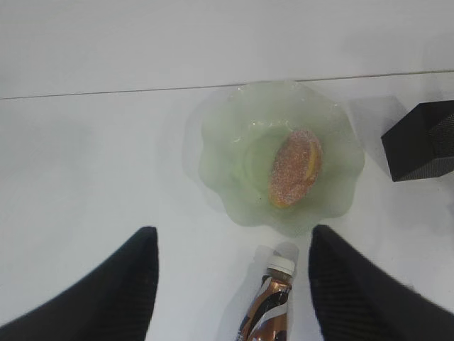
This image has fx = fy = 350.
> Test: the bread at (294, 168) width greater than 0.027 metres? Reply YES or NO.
YES.
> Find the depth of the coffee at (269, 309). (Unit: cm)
Roughly 40.8 centimetres from the viewpoint.
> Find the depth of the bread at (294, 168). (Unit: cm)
44.7 centimetres or so.
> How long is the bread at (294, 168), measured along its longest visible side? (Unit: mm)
About 114 millimetres.
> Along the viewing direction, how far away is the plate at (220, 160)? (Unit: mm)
The plate at (220, 160) sits about 486 millimetres away.
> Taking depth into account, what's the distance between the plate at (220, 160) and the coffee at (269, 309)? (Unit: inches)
Best guess: 7.8 inches.
